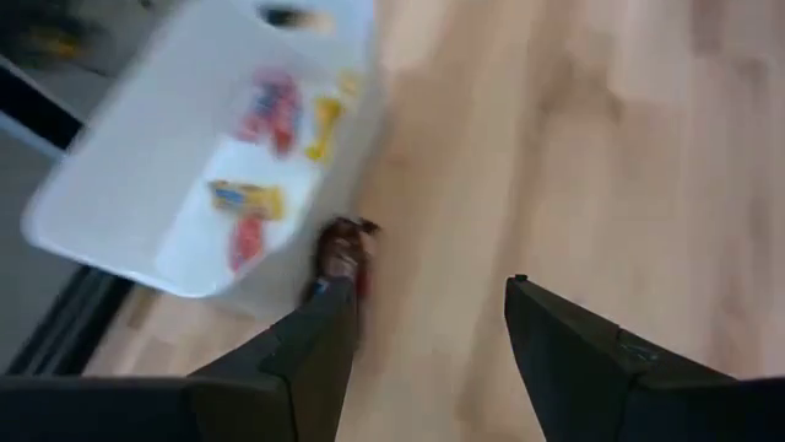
From the end effector fingertips to the white bin at (120, 215) it is two hundred twenty-eight millimetres.
